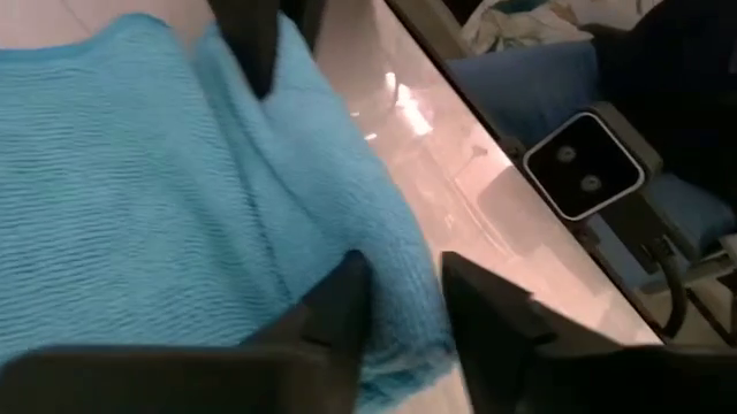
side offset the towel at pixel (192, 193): Left 7 centimeters.
